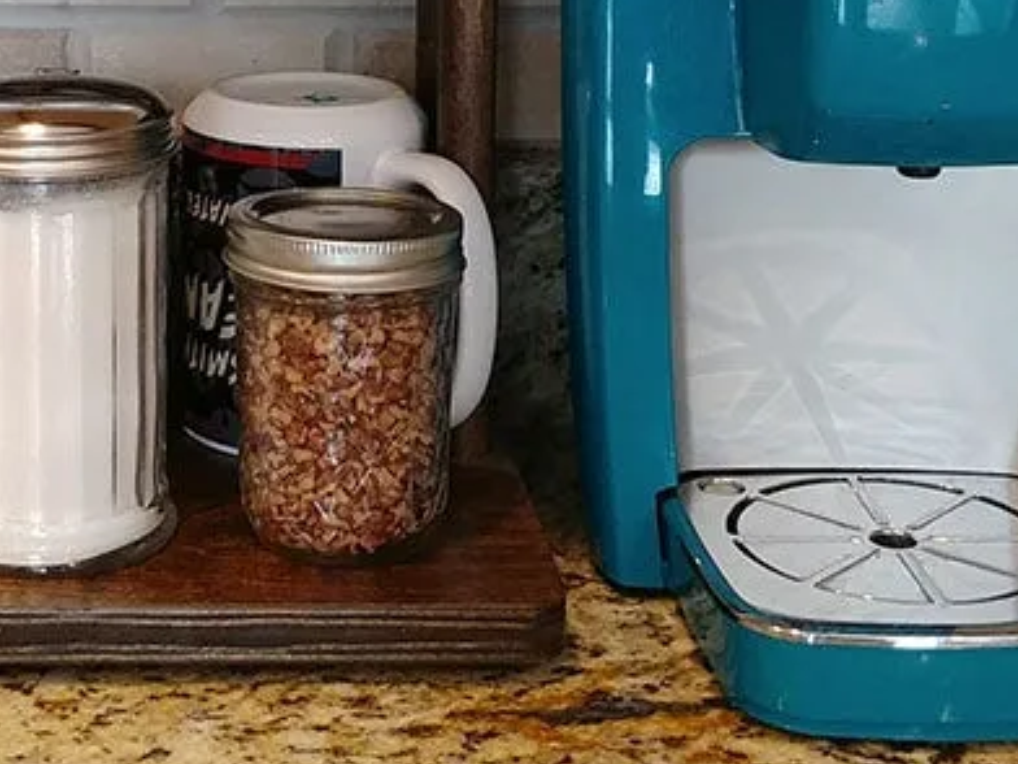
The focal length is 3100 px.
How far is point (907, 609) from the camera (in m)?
0.854
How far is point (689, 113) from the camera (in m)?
0.908
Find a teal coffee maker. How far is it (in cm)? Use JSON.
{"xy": [871, 180], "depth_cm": 93.7}
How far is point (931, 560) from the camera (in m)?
0.884
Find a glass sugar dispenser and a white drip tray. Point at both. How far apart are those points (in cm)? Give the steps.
Glass sugar dispenser: at (50, 320), depth ≈ 90.7 cm
White drip tray: at (881, 544), depth ≈ 89.4 cm
Offset in the image plane ≈ 24.8 cm
Depth offset = 90.7 − 89.4 = 1.3 cm
Straight-line distance = √(offset in the image plane² + depth offset²) = √(24.8² + 1.3²) = 24.8 cm
